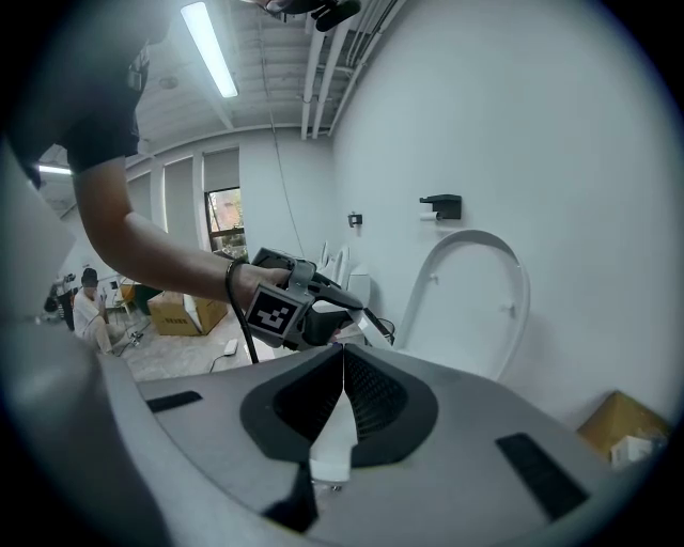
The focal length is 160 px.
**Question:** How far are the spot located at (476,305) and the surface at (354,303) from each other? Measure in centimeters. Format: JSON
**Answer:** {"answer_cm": 38}

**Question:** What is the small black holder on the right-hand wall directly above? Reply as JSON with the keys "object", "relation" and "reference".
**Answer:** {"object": "small black holder", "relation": "above", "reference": "white toilet seat"}

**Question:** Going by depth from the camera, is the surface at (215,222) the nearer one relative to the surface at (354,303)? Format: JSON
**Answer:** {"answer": false}

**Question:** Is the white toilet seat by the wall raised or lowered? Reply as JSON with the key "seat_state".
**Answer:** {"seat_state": "raised"}

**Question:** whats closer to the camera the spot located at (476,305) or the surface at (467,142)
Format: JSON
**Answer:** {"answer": "spot located at (476,305)"}

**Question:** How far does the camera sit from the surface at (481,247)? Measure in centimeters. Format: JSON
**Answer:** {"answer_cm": 38}

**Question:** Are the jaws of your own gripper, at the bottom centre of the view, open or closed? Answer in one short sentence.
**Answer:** Your gripper's jaws look closed, with their tips meeting.

